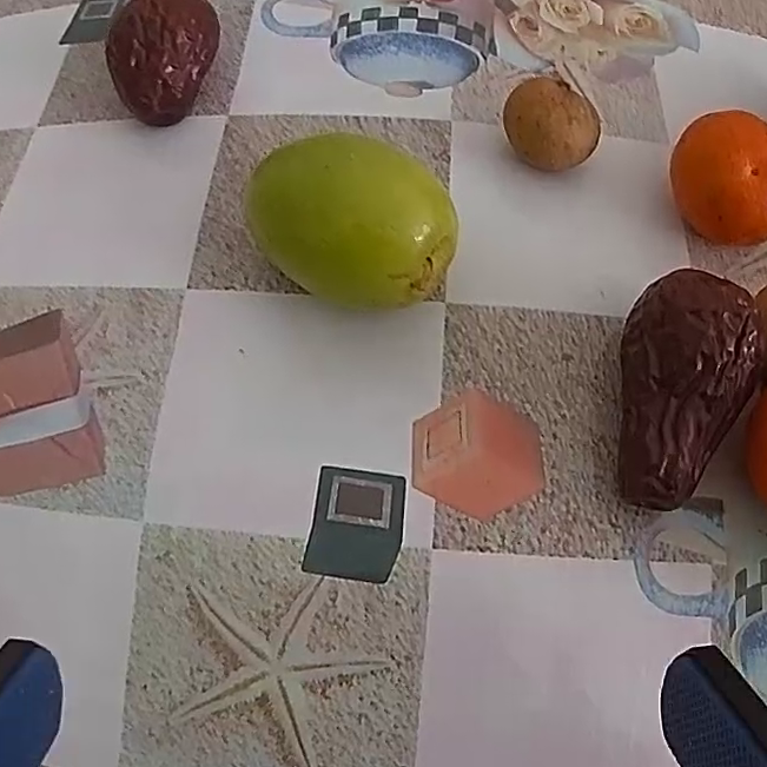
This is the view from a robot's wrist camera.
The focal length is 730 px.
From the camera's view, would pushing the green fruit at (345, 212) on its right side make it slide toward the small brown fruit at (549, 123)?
no
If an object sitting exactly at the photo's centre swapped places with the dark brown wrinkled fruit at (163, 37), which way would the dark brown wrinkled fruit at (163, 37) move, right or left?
right
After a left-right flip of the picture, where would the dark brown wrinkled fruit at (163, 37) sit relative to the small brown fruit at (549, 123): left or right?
right
